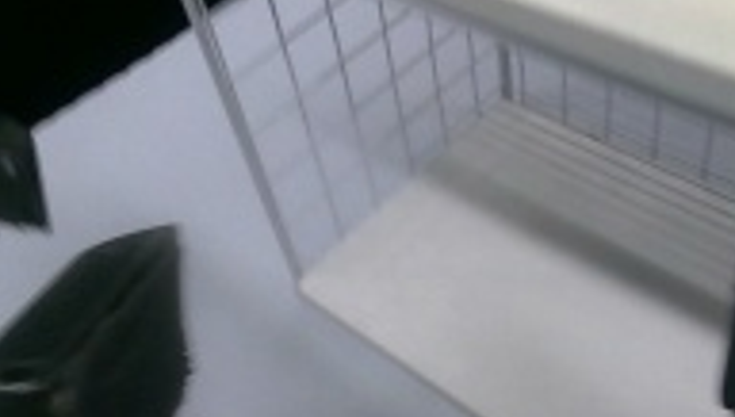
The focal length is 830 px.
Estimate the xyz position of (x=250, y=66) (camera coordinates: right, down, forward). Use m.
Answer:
(-0.072, -0.087, 0.517)

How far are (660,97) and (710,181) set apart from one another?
0.230 meters

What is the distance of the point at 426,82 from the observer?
1.532 ft

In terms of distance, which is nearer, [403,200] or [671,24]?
[671,24]

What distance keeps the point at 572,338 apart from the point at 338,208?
0.464 ft

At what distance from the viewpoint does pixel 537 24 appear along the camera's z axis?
170mm

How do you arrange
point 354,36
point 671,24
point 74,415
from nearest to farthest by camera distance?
1. point 74,415
2. point 671,24
3. point 354,36

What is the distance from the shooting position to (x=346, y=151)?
1.460 feet

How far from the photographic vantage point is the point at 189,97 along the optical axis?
50.4 centimetres

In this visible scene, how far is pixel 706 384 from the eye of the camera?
304mm

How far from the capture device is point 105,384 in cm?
7.3

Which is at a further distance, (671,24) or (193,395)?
(193,395)

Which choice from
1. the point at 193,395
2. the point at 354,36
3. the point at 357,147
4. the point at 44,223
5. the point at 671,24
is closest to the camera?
the point at 671,24

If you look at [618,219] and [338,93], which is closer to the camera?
[618,219]

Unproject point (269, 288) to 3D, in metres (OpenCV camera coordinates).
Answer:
(-0.046, 0.038, 0.389)

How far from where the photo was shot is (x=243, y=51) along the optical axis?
0.524 meters

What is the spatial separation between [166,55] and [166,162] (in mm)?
106

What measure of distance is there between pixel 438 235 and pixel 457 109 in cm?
9.5

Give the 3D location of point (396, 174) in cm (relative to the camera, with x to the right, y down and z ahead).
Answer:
(1.5, -1.7, 42.8)

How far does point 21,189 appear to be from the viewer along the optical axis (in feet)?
0.585

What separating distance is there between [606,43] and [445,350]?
0.647ft

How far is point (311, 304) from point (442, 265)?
0.199ft

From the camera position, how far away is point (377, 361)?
1.151 ft
